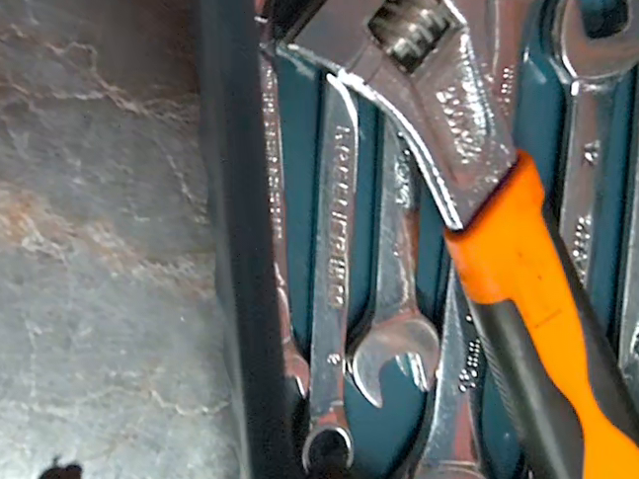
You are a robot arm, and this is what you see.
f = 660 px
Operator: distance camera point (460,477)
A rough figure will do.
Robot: I'd say 0.19 m.
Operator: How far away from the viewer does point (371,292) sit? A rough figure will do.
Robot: Somewhere near 0.17 m.
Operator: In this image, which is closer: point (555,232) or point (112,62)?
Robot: Point (112,62), by the look of it.
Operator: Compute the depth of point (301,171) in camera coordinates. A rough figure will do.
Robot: 0.15 m from the camera.
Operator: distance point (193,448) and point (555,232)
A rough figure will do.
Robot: Looks like 0.09 m.
